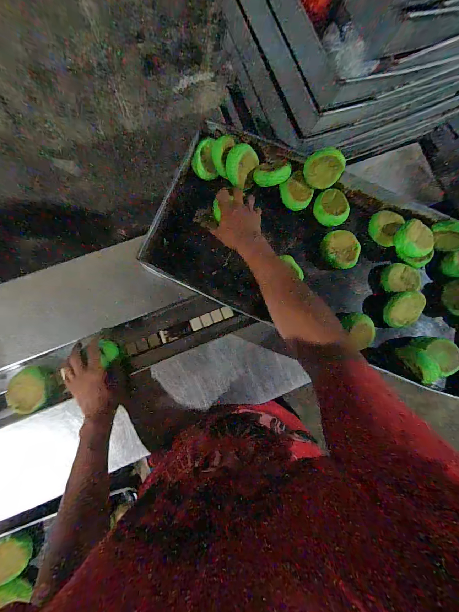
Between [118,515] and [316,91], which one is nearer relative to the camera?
[118,515]

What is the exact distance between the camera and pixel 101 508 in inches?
16.86

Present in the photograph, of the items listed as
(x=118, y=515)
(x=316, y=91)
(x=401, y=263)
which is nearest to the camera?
(x=118, y=515)

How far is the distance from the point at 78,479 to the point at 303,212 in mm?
676

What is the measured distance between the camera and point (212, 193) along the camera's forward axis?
591 millimetres

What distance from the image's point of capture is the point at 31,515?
58.7cm

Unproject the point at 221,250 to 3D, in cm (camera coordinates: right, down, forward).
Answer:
(-1.7, -12.4, 59.0)

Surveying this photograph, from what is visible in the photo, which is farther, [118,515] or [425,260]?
[425,260]

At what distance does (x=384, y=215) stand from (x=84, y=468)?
0.79 meters

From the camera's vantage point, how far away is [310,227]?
607 millimetres

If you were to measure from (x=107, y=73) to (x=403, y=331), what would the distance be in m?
0.86

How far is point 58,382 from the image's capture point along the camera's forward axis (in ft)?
1.82

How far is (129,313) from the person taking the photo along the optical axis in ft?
1.93

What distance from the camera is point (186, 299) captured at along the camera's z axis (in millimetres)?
603

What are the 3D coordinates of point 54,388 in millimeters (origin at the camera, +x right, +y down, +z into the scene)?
(-366, 173, 551)

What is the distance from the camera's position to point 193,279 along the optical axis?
0.59m

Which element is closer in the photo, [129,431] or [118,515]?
[118,515]

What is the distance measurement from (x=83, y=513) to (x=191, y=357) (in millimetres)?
304

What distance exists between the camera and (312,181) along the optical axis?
0.59m

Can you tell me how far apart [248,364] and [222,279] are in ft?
0.64

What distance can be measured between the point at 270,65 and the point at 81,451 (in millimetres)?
811

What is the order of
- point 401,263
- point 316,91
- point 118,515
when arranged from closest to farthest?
point 118,515 < point 316,91 < point 401,263

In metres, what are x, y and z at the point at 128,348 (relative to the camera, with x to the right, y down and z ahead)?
(-0.219, 0.092, 0.574)
